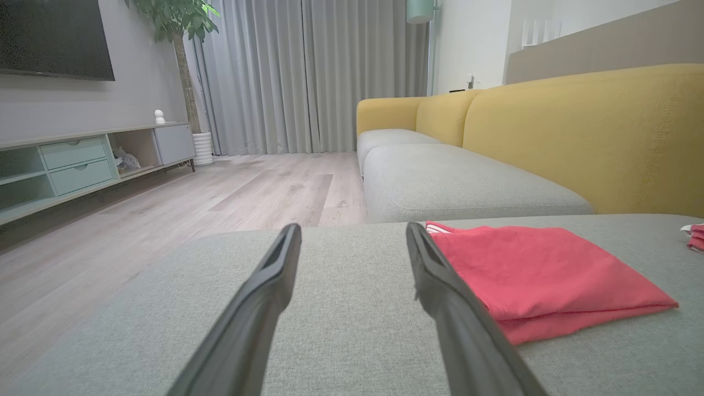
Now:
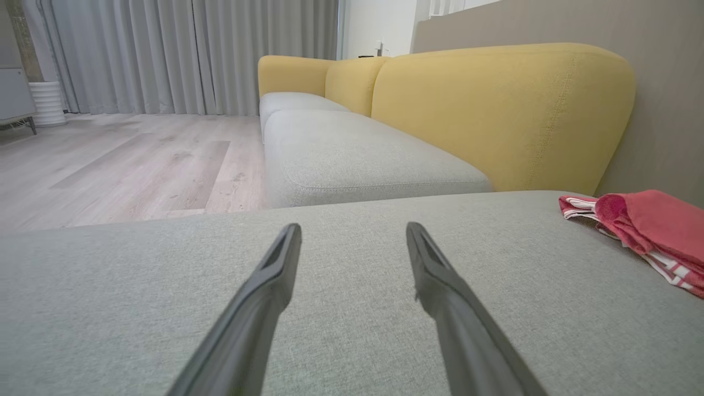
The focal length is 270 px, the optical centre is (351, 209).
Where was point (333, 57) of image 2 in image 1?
[424, 93]
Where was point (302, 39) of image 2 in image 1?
[394, 80]
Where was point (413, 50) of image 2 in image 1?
[506, 81]
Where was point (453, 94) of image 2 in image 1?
[548, 122]
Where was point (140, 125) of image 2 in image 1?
[264, 163]
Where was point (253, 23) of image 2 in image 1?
[353, 73]
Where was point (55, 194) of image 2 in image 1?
[212, 215]
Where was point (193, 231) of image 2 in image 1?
[339, 233]
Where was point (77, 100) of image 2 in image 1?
[220, 146]
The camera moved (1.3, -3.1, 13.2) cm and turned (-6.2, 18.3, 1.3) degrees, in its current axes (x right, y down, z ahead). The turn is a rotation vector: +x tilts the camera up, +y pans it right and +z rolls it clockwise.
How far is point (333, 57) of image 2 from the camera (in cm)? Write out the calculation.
Match in image 1: (424, 93)
Lens distortion: small
Without the rotation = (424, 93) rotated by (6.2, -18.3, -1.3) degrees = (334, 60)
Disparity in y = 60 − 57 = 3 px, too small to triangulate
Depth by eye ≈ 318.5 cm
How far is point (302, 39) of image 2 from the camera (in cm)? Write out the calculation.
Match in image 1: (394, 80)
Lens distortion: small
Without the rotation = (394, 80) rotated by (6.2, -18.3, -1.3) degrees = (303, 42)
Disparity in y = 42 − 39 = 3 px, too small to triangulate
Depth by eye ≈ 302.5 cm
